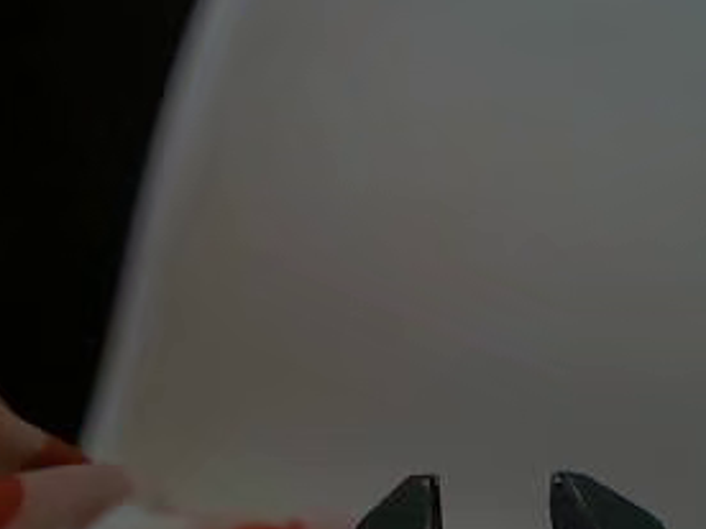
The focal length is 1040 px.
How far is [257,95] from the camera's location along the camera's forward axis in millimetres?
467

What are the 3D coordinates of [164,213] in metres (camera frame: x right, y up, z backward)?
(-0.084, 0.022, -0.478)

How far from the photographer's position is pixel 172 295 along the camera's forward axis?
1.632 ft

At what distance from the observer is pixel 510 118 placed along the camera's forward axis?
0.44 meters

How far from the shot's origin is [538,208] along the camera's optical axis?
443 mm

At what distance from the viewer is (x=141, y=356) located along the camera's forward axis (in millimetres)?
496

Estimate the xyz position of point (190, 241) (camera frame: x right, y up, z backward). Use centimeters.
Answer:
(-7.5, 1.0, -49.1)

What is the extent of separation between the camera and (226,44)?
461mm

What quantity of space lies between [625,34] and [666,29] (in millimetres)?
16

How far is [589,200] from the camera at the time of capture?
1.420ft

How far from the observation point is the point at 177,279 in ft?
1.63

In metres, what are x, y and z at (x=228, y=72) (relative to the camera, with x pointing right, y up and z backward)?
(-0.053, 0.082, -0.465)

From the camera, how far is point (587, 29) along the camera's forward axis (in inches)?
16.66
